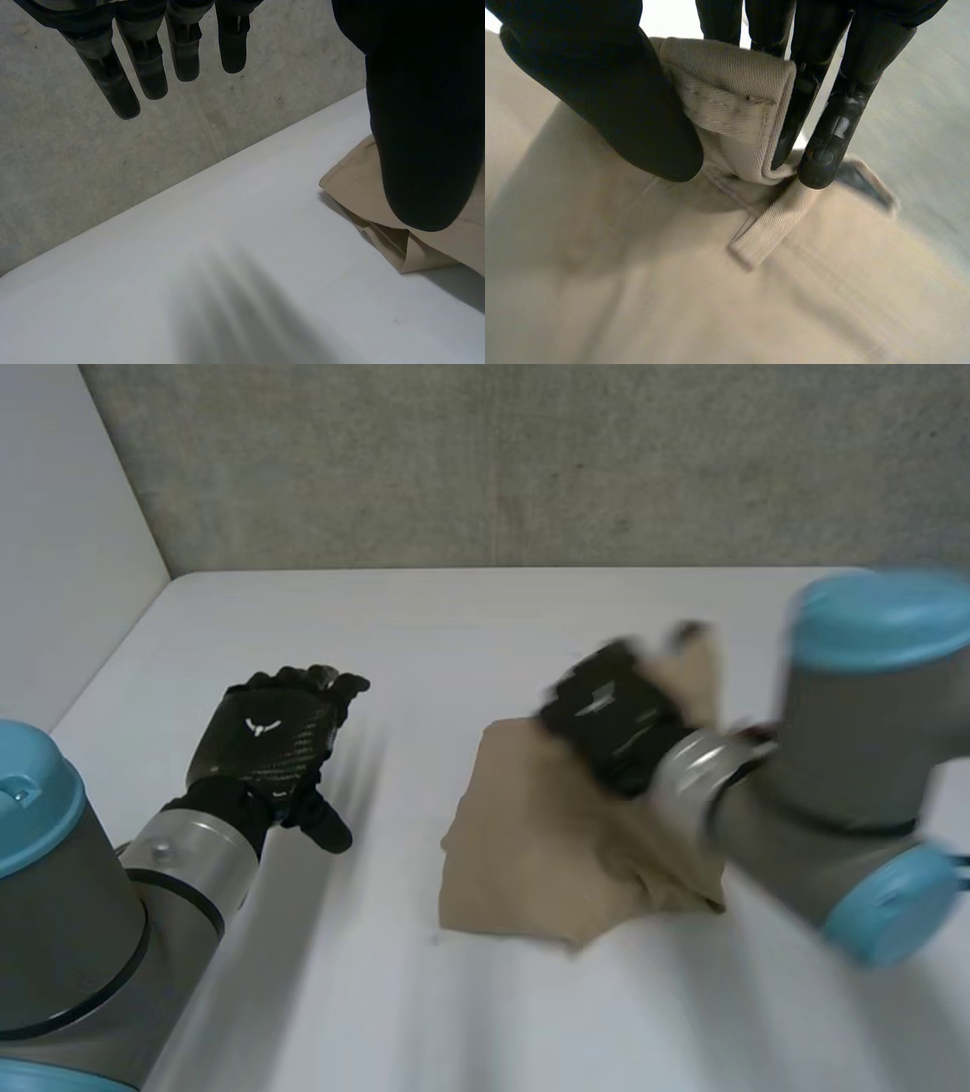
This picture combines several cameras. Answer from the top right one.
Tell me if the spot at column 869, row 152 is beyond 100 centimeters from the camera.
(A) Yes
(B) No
B

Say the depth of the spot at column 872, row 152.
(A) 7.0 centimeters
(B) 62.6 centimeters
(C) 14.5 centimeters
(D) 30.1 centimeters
B

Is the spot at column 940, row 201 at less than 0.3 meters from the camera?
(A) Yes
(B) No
B

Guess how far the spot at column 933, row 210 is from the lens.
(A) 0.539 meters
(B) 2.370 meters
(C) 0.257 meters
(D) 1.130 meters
A

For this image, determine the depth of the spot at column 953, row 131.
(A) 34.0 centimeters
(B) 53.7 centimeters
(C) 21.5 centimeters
B

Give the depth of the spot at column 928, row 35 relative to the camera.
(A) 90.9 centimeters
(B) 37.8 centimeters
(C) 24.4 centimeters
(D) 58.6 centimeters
D

